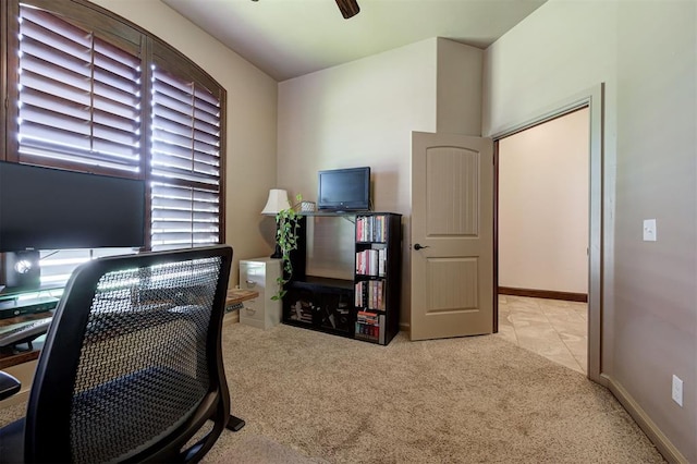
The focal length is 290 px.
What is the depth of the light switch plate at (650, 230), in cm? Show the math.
Edges: (649, 219), (649, 241)
True size ≈ 11.9 cm
Apparent size = 241 - 219 = 22 px
Depth = focal length * true size / apparent size = 290 * 11.9 / 22 = 156.9 cm
